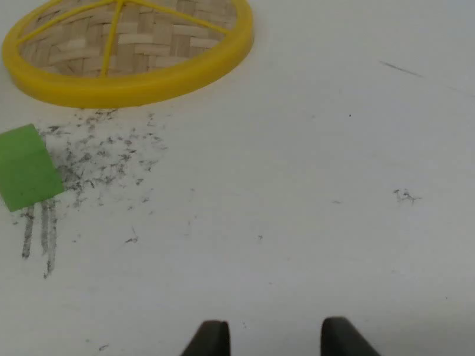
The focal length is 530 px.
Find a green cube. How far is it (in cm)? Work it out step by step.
Pixel: (24, 175)
Edge pixels: (5, 133), (37, 202)
Apparent size = sqrt((37 - 5)^2 + (202 - 133)^2) = 76 px
Real size: about 4.5 cm
Distance = focal length * real size / apparent size = 530 * 4.5 / 76 = 31.4 cm
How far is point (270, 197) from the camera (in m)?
0.320
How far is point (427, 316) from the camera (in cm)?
25.2
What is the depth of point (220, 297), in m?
0.270
